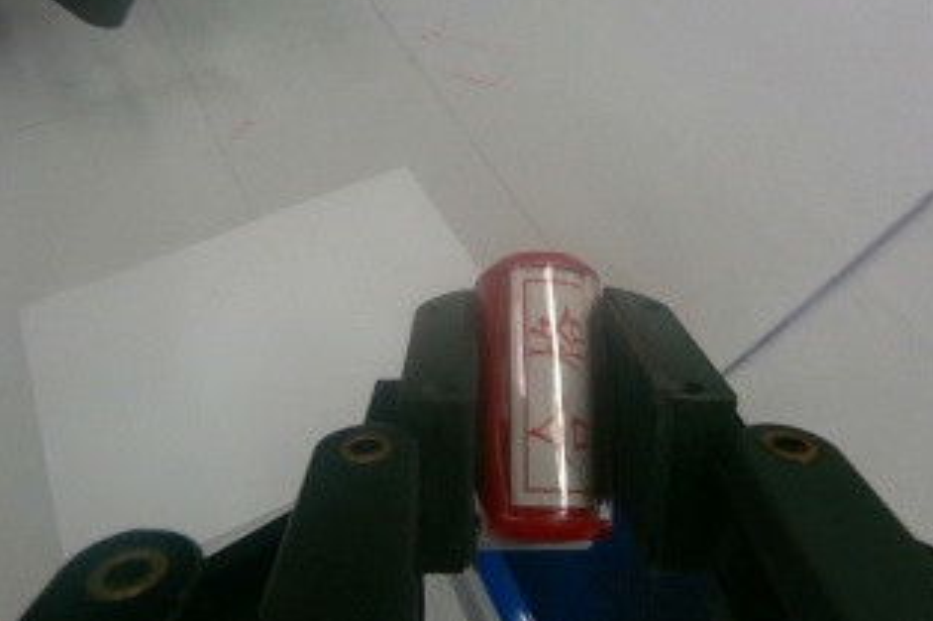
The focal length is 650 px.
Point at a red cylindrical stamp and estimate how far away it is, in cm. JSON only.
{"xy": [545, 506], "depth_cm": 8.6}
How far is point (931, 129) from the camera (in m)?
0.28
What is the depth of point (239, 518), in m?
0.18
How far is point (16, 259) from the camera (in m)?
0.23
